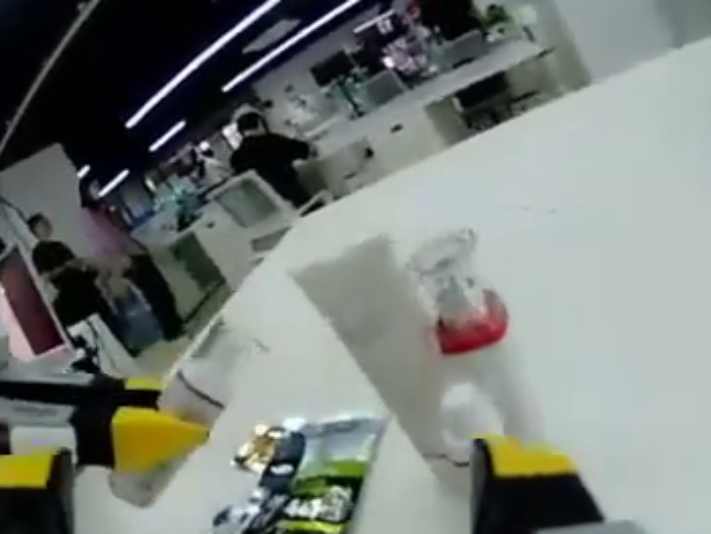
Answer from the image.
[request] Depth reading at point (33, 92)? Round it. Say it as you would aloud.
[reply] Two hundred seventy-three centimetres
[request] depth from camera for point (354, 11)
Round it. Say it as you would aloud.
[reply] Four hundred forty-eight centimetres
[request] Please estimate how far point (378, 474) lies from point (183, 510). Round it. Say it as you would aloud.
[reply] Twenty-two centimetres
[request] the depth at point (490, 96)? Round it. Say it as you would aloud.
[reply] Two hundred ninety-one centimetres
